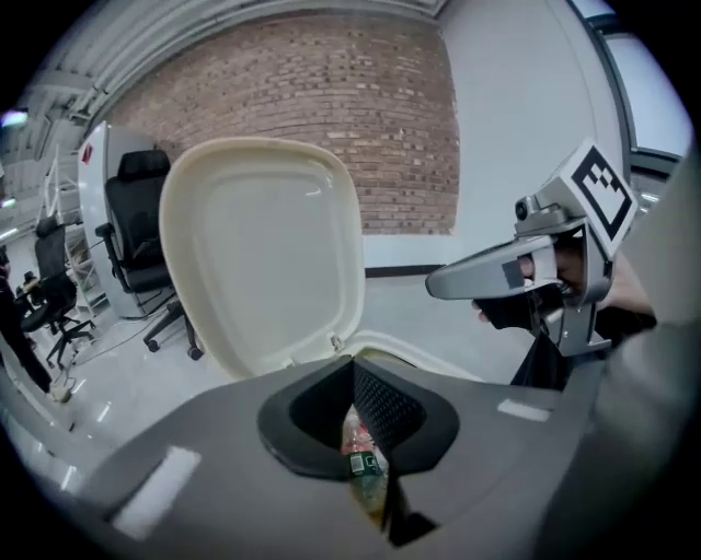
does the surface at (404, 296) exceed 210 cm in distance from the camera no
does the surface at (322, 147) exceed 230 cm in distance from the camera no
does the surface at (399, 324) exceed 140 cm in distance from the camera no
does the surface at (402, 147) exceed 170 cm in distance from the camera no
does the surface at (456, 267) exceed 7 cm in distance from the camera yes
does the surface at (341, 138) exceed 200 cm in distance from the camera no
